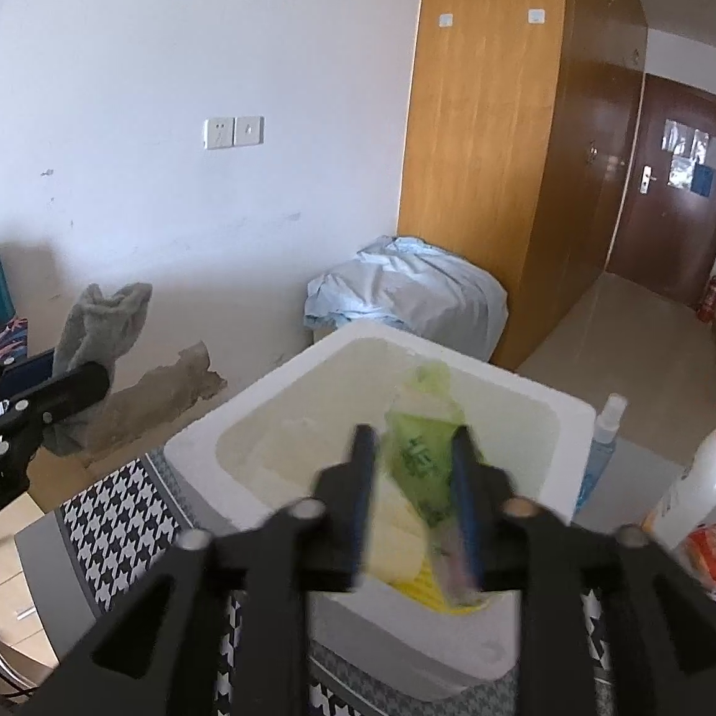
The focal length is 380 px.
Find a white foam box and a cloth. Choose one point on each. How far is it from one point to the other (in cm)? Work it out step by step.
White foam box: at (530, 430), depth ≈ 21.6 cm
Cloth: at (405, 284), depth ≈ 129.0 cm
Gap in the image plane ≈ 25.5 cm
Depth gap = 129.0 - 21.6 = 107.4 cm
Straight-line distance = √(gap in the image plane² + depth gap²) = √(25.5² + 107.4²) = 110.4 cm
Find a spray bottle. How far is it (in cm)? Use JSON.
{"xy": [695, 494], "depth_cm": 21.2}
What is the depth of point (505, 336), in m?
1.47
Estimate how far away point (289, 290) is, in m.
1.26
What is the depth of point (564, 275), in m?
1.91
